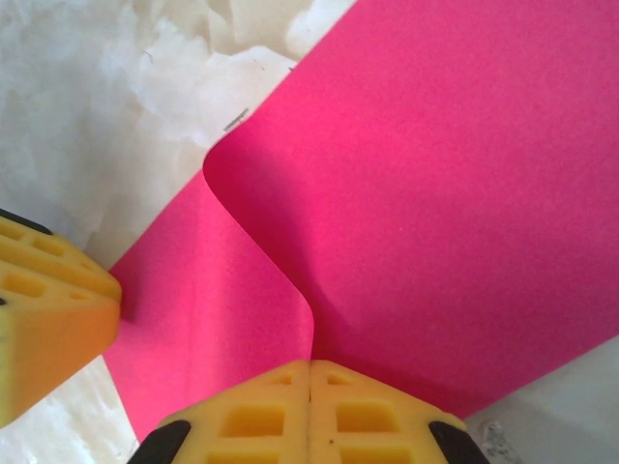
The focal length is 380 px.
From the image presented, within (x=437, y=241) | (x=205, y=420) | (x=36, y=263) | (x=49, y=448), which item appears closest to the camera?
(x=205, y=420)

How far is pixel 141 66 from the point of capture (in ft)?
0.435

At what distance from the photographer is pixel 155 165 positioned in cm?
12.8

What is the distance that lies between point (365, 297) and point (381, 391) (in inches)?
0.99

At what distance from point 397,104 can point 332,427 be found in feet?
0.235

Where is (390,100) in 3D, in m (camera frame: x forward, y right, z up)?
(0.092, 0.020, 0.033)

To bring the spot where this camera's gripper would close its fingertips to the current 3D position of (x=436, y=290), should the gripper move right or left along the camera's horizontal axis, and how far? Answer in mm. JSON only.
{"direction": "right", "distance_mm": 28}

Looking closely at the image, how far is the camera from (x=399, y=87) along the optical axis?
3.60 inches

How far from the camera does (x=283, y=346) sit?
0.336ft

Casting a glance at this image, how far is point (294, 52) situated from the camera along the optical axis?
0.346 feet

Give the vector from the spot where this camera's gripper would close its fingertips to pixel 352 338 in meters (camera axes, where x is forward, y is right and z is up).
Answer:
(0.001, 0.010, 0.010)

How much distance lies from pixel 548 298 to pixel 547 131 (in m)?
0.034

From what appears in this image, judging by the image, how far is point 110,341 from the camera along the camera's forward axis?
118 millimetres

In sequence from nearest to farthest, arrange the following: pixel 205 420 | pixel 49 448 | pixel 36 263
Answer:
pixel 205 420, pixel 36 263, pixel 49 448

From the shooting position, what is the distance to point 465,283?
0.275 ft

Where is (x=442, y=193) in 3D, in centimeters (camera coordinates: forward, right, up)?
(8.7, 3.0, 1.0)

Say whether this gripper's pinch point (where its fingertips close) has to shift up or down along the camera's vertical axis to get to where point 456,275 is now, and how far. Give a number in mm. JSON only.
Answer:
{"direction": "up", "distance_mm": 26}

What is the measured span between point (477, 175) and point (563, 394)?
4.8cm

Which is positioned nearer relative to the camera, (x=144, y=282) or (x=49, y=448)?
(x=144, y=282)

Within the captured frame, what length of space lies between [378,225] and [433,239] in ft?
0.044

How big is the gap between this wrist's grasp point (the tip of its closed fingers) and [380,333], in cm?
2.0

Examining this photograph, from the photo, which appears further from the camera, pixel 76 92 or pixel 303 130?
pixel 76 92

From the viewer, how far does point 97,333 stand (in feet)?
0.363

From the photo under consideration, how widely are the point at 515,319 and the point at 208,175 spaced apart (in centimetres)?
9.0

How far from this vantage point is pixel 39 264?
0.114 meters

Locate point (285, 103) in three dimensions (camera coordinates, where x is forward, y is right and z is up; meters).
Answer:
(0.105, -0.007, 0.037)

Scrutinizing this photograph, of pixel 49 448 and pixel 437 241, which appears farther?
pixel 49 448
